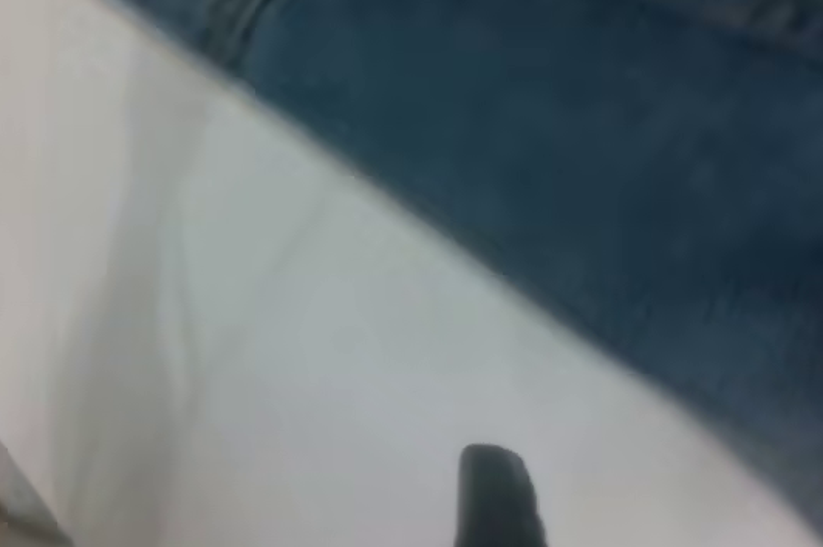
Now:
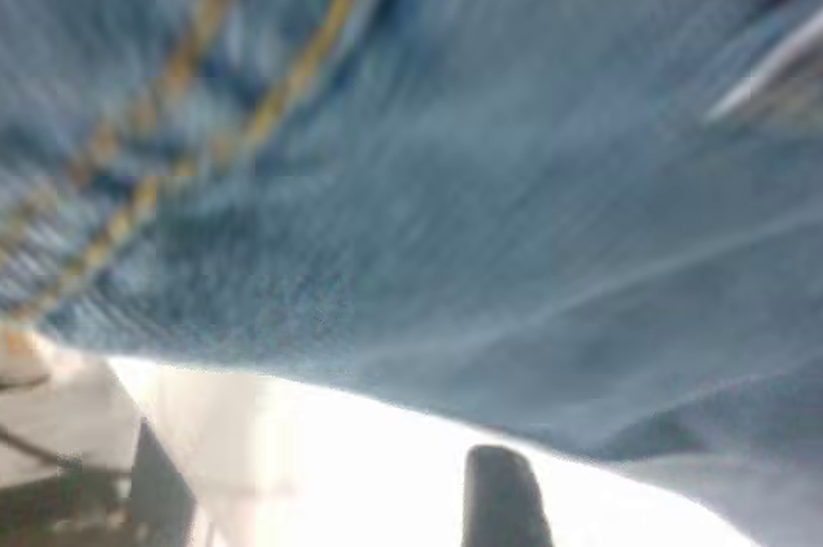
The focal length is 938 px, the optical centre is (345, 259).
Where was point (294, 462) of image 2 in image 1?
out of view
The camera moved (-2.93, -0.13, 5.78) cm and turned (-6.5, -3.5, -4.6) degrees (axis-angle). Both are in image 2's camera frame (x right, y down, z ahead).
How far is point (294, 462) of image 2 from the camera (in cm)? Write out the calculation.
Match in image 1: out of view, so can't triangulate
Depth ≈ 40.3 cm
